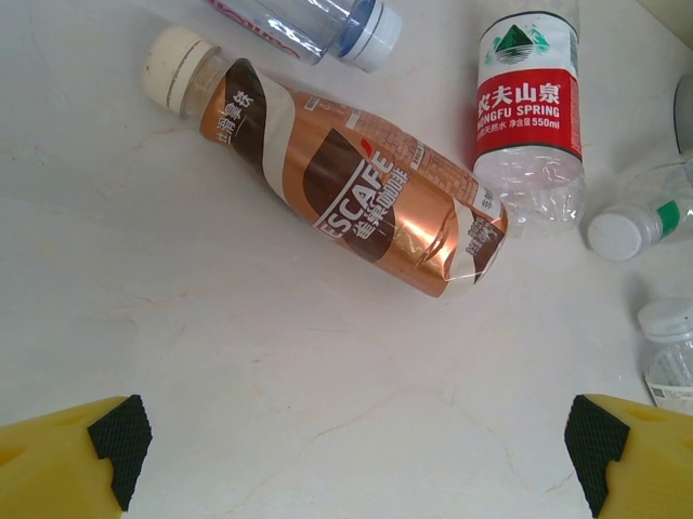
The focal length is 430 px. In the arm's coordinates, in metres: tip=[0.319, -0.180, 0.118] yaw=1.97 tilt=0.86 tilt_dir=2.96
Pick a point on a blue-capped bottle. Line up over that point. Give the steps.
Blue-capped bottle: pixel (357, 31)
Spot straight below the gripper: (224, 391)
Gap right in the picture ~ 0.041 m
Gap up in the picture ~ 0.164 m
Picture right, in the arm's axes = (cos(yaw), sin(yaw)) = (cos(1.97), sin(1.97)) = (-0.389, 0.921)
Picture up, in the arm's axes = (-sin(yaw), cos(yaw)) = (-0.921, -0.389)
Move = gap right * picture right + gap up * picture up = 0.041 * (-0.389, 0.921) + 0.164 * (-0.921, -0.389) = (-0.167, -0.026) m
Target = tip + move = (0.319, -0.180) + (-0.167, -0.026) = (0.152, -0.206) m
Distance to move = sqrt((-0.167)**2 + (-0.026)**2) = 0.169 m
Lined up before the move (within 0.02 m)? 0.169 >= 0.02, so no
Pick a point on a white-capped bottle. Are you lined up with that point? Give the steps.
White-capped bottle: pixel (653, 213)
Spot straight below the gripper: (224, 391)
Gap right in the picture ~ 0.285 m
Gap up in the picture ~ 0.113 m
Picture right, in the arm's axes = (cos(yaw), sin(yaw)) = (cos(1.97), sin(1.97)) = (-0.389, 0.921)
Picture up, in the arm's axes = (-sin(yaw), cos(yaw)) = (-0.921, -0.389)
Move = gap right * picture right + gap up * picture up = 0.285 * (-0.389, 0.921) + 0.113 * (-0.921, -0.389) = (-0.215, 0.219) m
Target = tip + move = (0.319, -0.180) + (-0.215, 0.219) = (0.104, 0.039) m
Distance to move = sqrt((-0.215)**2 + 0.219**2) = 0.307 m
Lined up (within 0.02 m)? 0.307 >= 0.02, so no
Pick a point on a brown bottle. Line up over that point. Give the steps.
Brown bottle: pixel (374, 189)
Spot straight below the gripper: (224, 391)
Gap right in the picture ~ 0.038 m
Gap up in the picture ~ 0.078 m
Picture right, in the arm's axes = (cos(yaw), sin(yaw)) = (cos(1.97), sin(1.97)) = (-0.389, 0.921)
Picture up, in the arm's axes = (-sin(yaw), cos(yaw)) = (-0.921, -0.389)
Move = gap right * picture right + gap up * picture up = 0.038 * (-0.389, 0.921) + 0.078 * (-0.921, -0.389) = (-0.087, 0.005) m
Target = tip + move = (0.319, -0.180) + (-0.087, 0.005) = (0.232, -0.175) m
Distance to move = sqrt((-0.087)**2 + 0.005**2) = 0.087 m
Lined up before the move (within 0.02 m)? 0.087 >= 0.02, so no
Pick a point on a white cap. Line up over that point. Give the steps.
White cap: pixel (179, 51)
Spot straight below the gripper: (224, 391)
Gap right in the picture ~ -0.036 m
Gap up in the picture ~ 0.127 m
Picture right, in the arm's axes = (cos(yaw), sin(yaw)) = (cos(1.97), sin(1.97)) = (-0.389, 0.921)
Picture up, in the arm's axes = (-sin(yaw), cos(yaw)) = (-0.921, -0.389)
Move = gap right * picture right + gap up * picture up = -0.036 * (-0.389, 0.921) + 0.127 * (-0.921, -0.389) = (-0.103, -0.083) m
Target = tip + move = (0.319, -0.180) + (-0.103, -0.083) = (0.216, -0.263) m
Distance to move = sqrt((-0.103)**2 + (-0.083)**2) = 0.132 m
Lined up before the move (within 0.02 m)? 0.132 >= 0.02, so no
